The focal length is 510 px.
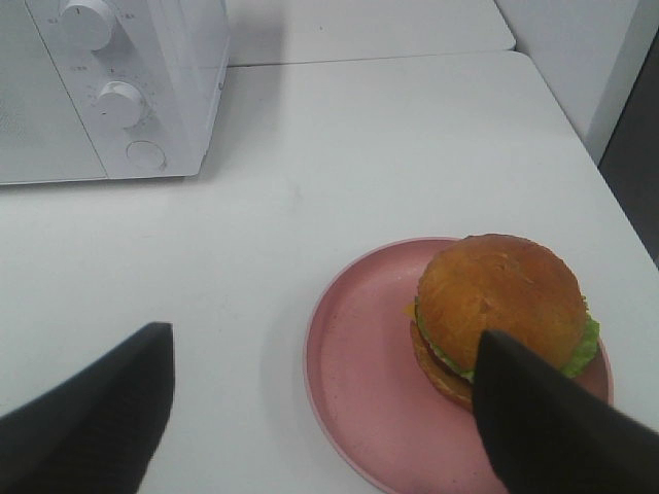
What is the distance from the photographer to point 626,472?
69 millimetres

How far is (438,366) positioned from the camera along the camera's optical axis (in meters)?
0.350

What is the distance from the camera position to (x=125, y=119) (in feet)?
1.501

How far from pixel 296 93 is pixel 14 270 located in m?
0.366

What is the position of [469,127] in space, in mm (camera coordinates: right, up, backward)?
(157, 115, -582)

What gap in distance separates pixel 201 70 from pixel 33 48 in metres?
0.164

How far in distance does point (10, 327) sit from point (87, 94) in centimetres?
20.8

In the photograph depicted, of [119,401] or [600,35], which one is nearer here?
[119,401]

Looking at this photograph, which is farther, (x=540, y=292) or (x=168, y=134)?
(x=168, y=134)

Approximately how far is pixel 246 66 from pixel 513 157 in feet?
1.233

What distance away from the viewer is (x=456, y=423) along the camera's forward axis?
0.350 metres

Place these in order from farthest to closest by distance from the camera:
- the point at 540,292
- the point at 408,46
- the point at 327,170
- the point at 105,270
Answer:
the point at 408,46
the point at 327,170
the point at 105,270
the point at 540,292

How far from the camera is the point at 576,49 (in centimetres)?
56.4

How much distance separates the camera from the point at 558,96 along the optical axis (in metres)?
0.609

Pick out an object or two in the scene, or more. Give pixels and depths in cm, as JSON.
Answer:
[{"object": "pink plate", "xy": [360, 372], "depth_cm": 37.7}, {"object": "microwave", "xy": [114, 83], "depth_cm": 44.6}, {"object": "burger", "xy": [499, 303], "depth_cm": 30.2}]

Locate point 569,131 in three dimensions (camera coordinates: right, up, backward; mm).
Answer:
(262, 106, -566)

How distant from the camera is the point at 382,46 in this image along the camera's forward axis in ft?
2.351

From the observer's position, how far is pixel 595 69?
52.6 centimetres
